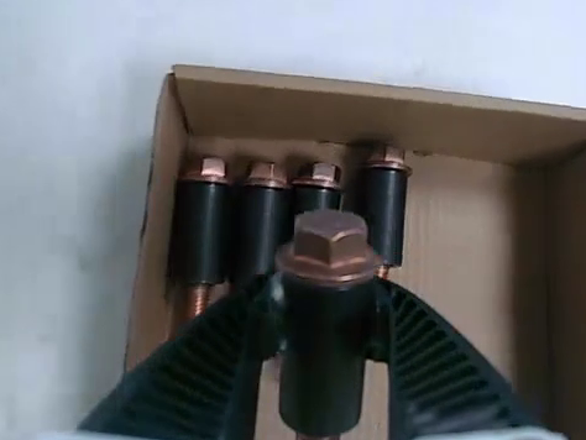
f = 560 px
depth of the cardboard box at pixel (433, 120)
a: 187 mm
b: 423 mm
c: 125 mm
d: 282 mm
a
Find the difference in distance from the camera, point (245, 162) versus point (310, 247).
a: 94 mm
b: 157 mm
a
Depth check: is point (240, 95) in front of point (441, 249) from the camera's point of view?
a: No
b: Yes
b
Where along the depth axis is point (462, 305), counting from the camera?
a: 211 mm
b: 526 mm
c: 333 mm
a
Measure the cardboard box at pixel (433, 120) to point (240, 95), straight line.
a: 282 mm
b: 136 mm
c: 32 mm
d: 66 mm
d
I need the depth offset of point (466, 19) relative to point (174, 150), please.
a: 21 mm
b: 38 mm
b
